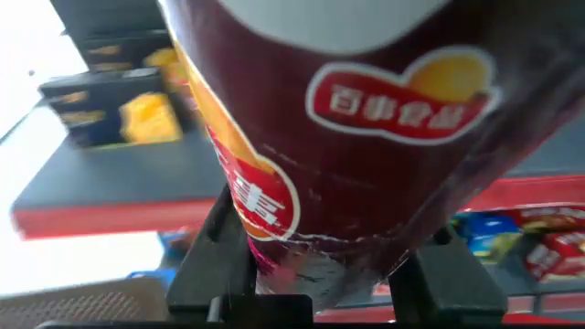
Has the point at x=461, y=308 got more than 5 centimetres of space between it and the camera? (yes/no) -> yes
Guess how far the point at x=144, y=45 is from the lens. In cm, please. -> The depth is 52.7 centimetres.
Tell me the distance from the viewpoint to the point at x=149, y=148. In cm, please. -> I'd estimate 44.8 centimetres.
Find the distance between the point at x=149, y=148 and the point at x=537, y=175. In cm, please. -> Estimated: 53.1 centimetres.
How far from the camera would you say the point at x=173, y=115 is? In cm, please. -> Roughly 44.5 centimetres from the viewpoint.
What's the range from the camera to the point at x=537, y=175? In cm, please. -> About 37.3 centimetres from the camera.
